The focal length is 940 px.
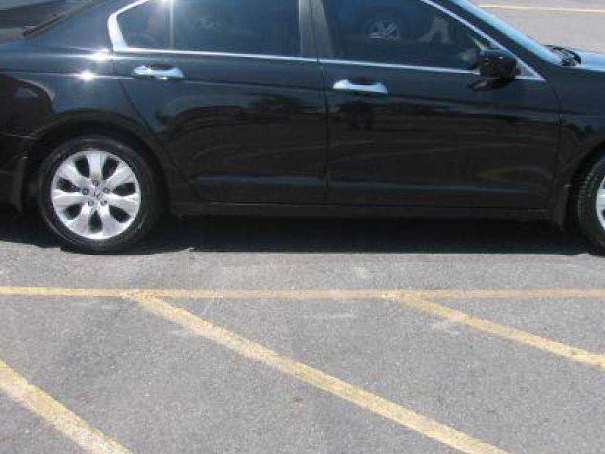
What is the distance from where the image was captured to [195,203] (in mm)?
5657

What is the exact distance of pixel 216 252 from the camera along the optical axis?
584 cm

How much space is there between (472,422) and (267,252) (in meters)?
2.38

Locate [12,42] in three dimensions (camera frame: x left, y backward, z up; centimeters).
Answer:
(177, -587, 113)

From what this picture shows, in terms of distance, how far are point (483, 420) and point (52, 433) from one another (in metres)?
1.67

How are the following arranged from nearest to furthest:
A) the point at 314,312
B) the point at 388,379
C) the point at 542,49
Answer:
the point at 388,379 → the point at 314,312 → the point at 542,49

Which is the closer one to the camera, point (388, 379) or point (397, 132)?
point (388, 379)

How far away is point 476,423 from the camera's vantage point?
12.1 ft

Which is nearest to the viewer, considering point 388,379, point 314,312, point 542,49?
point 388,379

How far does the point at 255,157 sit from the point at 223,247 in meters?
0.70

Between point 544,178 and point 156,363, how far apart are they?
257cm

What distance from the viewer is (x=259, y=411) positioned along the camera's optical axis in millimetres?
3806

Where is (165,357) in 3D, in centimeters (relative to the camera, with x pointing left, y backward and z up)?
(62, -432, -59)

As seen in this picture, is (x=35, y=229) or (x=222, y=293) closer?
(x=222, y=293)

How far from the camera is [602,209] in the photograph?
5.55 meters

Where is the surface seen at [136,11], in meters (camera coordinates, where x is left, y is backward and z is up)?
(0.98, -5.65, 1.28)

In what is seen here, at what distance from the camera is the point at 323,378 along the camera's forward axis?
4091mm

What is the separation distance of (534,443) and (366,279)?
6.35 feet

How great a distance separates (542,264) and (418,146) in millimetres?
1041

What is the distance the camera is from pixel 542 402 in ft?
12.6

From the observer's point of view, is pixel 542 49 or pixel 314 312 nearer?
pixel 314 312

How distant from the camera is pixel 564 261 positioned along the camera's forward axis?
5629 millimetres

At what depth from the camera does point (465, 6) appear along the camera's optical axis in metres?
5.63
